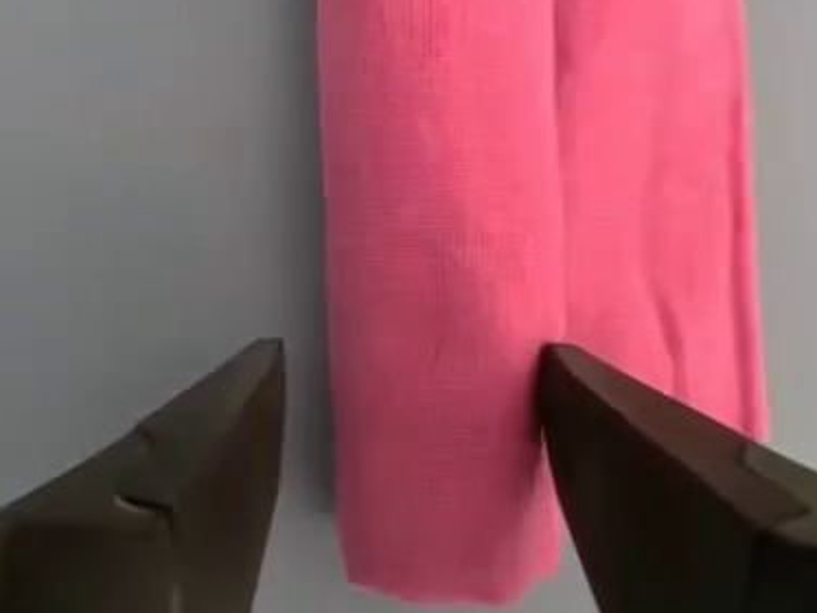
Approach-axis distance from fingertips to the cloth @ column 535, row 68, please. 0.018m
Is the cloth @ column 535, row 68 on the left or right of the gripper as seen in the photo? right
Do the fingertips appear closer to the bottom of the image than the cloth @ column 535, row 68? yes
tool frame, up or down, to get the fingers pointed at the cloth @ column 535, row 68 up
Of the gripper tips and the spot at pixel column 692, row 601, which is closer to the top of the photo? the gripper tips
